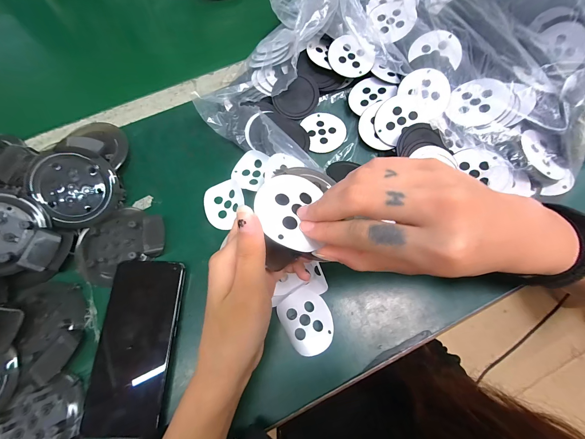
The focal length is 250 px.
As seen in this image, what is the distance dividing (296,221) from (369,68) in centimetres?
27.7

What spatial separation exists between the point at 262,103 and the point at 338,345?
305mm

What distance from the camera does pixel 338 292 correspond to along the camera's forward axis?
0.266 m

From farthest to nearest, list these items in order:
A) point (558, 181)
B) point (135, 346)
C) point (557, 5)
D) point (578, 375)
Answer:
point (578, 375) > point (557, 5) > point (558, 181) > point (135, 346)

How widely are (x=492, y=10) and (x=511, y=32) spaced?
4.6 centimetres

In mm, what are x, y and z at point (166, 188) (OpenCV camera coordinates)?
(-156, -39, 309)

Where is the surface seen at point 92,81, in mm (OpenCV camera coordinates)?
(-555, -383, 691)

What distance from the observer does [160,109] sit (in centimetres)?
34.9

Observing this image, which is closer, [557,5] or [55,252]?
[55,252]

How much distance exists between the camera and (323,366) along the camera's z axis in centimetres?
24.6

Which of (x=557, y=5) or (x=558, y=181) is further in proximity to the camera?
(x=557, y=5)

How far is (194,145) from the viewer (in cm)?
33.3

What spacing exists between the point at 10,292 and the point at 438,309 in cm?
44.9

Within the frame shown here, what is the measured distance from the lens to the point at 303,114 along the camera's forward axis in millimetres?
338

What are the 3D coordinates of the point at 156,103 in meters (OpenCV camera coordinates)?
(-0.192, -0.163, 0.352)

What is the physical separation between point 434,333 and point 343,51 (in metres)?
0.359

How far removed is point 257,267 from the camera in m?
0.156

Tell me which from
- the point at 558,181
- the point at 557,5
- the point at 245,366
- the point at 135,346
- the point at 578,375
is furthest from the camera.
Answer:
the point at 578,375

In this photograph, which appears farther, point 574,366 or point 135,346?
point 574,366

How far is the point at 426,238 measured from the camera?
118 millimetres

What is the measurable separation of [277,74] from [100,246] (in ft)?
1.021

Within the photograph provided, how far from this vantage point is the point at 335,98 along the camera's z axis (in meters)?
0.351

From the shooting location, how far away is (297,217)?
172mm
